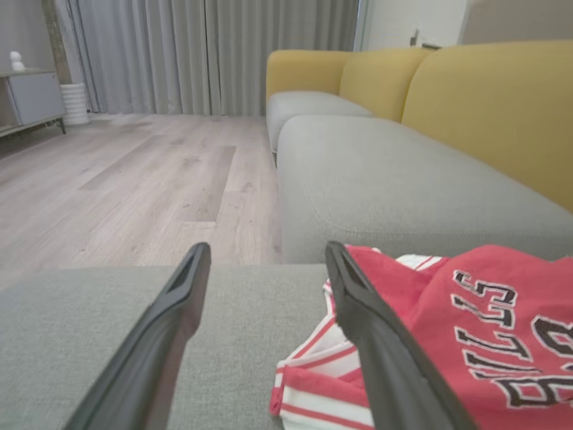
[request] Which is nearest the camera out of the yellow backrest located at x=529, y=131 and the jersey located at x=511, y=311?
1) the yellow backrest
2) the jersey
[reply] 2
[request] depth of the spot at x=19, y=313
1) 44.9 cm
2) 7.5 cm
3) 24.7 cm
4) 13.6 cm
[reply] 3
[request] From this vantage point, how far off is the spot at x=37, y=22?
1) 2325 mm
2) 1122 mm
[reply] 1
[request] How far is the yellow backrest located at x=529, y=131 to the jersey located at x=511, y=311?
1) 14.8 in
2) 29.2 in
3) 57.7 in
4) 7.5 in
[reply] 2
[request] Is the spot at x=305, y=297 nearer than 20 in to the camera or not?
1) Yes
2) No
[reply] 1
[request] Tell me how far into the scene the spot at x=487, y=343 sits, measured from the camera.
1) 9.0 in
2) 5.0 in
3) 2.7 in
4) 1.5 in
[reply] 1
